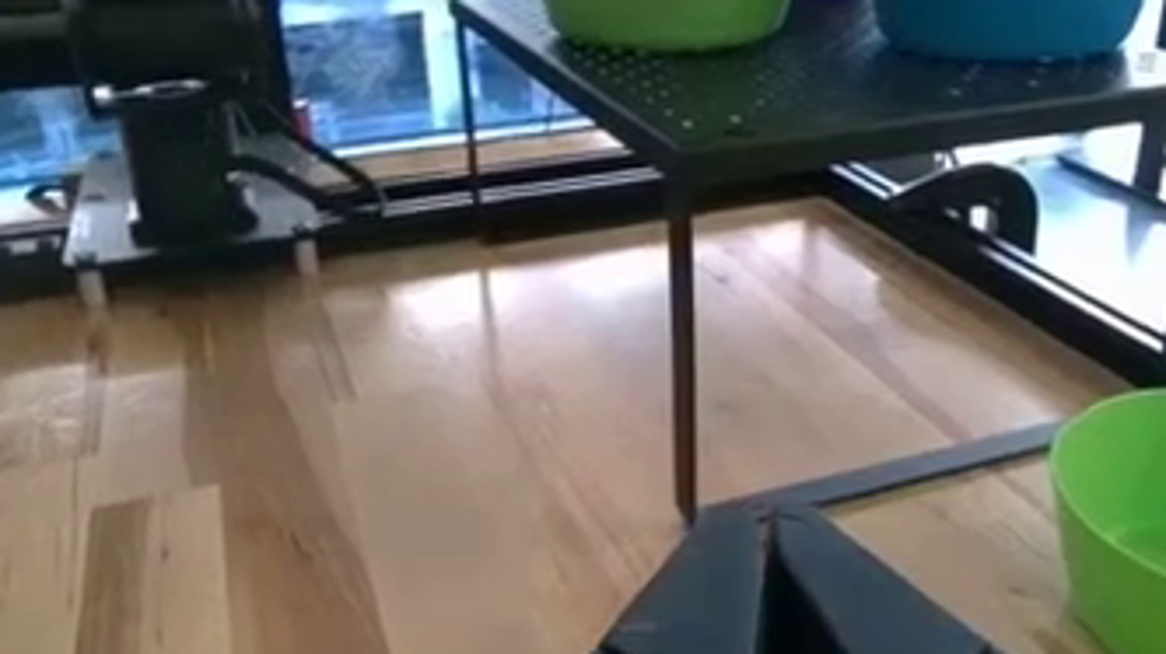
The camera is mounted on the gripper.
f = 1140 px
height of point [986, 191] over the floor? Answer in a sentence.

Relative to the floor, the height of point [986, 191] is 2.5 cm.

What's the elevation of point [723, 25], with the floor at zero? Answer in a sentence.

Relative to the floor, the height of point [723, 25] is 14.8 cm.

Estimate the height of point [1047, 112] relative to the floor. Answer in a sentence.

Point [1047, 112] is 13.3 cm above the floor.

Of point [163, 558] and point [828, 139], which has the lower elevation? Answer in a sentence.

The one that's lower is point [163, 558].

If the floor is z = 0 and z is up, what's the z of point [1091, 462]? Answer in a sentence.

Relative to the floor, the height of point [1091, 462] is 3.4 cm.

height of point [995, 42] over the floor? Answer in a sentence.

Point [995, 42] is 14.6 cm above the floor.

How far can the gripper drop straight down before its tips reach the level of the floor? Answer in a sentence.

To bring its tips level with the floor, the hand must descend 16.5 cm.

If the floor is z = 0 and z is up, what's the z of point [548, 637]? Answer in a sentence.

Point [548, 637] is 0.0 cm above the floor.

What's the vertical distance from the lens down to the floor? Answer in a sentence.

The lens's height over the floor is 23.1 cm.

